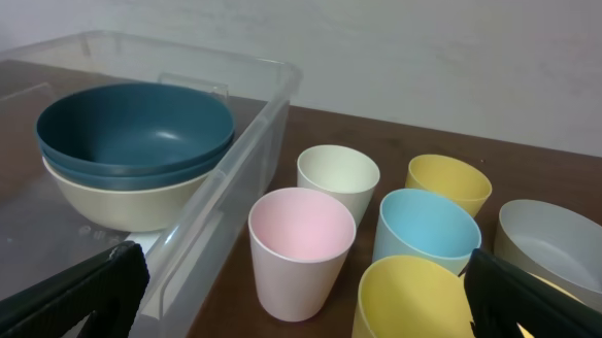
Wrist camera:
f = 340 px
- Would the gripper have to move left or right to meet the yellow cup at (440, 174)? Reply in plain English.
- Right, that's it.
- Fingertip proximity: the white bowl at (142, 209) or the pink cup at (302, 230)? Reply in plain English.
- It would be the pink cup.
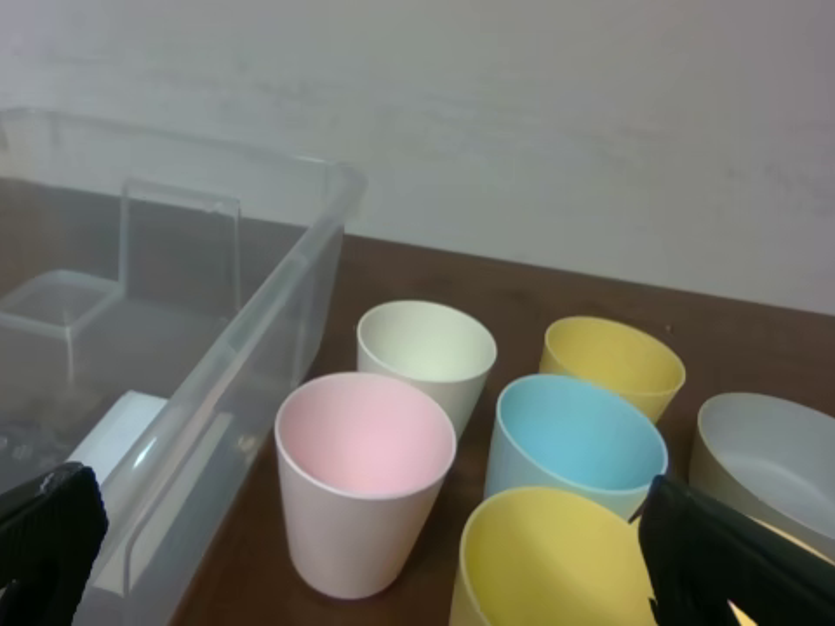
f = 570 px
- Would the gripper have to move left or right to meet the white bowl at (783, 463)? Reply in plain English.
- Right, that's it.
- Fingertip proximity: the yellow cup at (602, 353) or the pink cup at (366, 442)? Reply in plain English.
- It would be the pink cup.
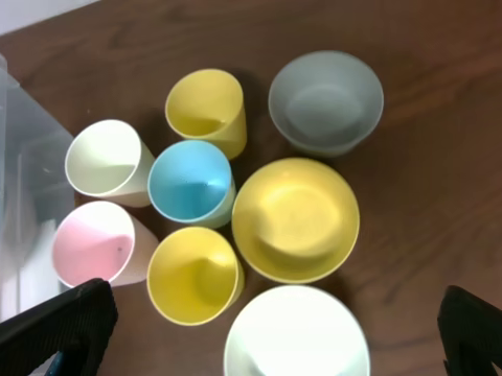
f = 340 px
- Would the gripper have to move left or right to meet the pink cup at (106, 244)? Reply in plain English.
- Left, that's it.
- Fingertip proximity: the white bowl at (297, 337) or the yellow cup at (204, 102)? Reply in plain English.
- It would be the white bowl.
